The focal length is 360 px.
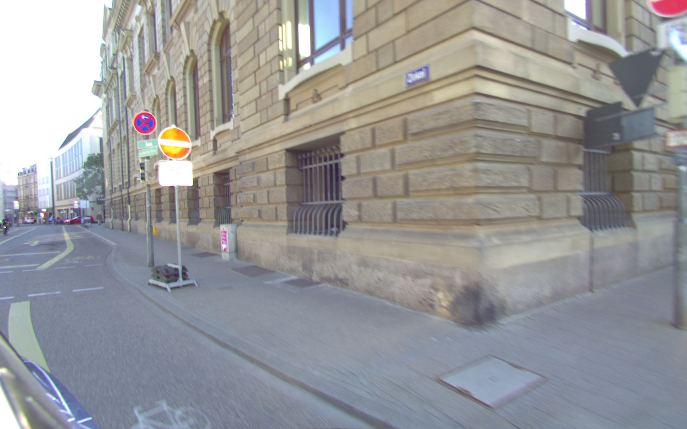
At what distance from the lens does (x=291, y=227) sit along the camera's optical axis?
26.0 feet

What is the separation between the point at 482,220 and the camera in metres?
4.22

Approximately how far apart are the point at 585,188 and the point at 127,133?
97.2 feet

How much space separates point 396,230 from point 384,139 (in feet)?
4.43

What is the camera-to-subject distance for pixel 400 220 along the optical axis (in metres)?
5.21

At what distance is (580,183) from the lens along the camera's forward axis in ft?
18.1

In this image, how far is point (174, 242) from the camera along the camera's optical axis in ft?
53.2

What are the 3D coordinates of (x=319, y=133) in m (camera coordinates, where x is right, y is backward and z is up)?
(-0.35, -6.89, 1.49)

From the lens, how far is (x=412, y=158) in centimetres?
490

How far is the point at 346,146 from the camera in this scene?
6.13 metres

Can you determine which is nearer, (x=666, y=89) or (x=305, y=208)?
(x=666, y=89)

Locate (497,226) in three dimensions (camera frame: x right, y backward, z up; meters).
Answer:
(2.00, -4.47, -0.16)

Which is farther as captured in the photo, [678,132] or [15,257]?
[15,257]

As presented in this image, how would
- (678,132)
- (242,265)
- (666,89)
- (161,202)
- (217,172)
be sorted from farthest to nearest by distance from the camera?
(161,202)
(217,172)
(242,265)
(666,89)
(678,132)

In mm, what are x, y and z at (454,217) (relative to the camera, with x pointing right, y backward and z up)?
(1455, -4452, -47)

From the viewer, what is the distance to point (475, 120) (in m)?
4.20

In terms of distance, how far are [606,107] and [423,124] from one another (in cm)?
283

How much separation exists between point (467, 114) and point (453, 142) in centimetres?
35

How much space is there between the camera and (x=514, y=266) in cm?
438

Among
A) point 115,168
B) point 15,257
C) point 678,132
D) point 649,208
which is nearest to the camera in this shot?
point 678,132

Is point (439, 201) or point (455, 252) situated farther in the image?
point (439, 201)

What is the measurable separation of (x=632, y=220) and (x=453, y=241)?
4678 millimetres

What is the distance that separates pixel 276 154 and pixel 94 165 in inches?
2502
